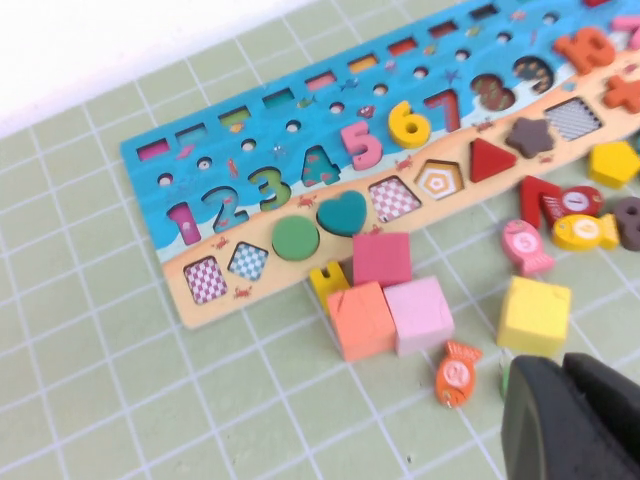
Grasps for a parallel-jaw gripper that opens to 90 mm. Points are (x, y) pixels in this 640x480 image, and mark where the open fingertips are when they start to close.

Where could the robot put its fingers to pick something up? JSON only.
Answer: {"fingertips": [[482, 311], [577, 334]]}

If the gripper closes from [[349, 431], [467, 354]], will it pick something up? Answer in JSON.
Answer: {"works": false, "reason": "slips"}

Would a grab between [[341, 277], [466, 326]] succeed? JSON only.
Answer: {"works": true}

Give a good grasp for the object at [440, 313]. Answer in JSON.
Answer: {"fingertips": [[322, 307], [459, 320]]}

